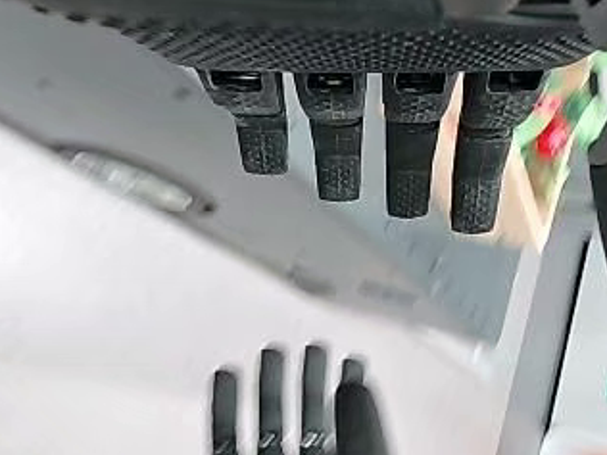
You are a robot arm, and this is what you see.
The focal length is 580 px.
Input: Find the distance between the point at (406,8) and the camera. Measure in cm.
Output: approximately 6.1 cm
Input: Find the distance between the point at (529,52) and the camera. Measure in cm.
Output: approximately 7.4 cm
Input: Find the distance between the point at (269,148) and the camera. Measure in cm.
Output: approximately 14.7 cm
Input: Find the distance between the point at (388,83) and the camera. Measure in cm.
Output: approximately 11.0 cm
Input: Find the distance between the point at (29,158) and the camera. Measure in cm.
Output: approximately 74.9 cm
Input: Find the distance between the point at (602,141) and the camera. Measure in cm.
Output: approximately 7.4 cm
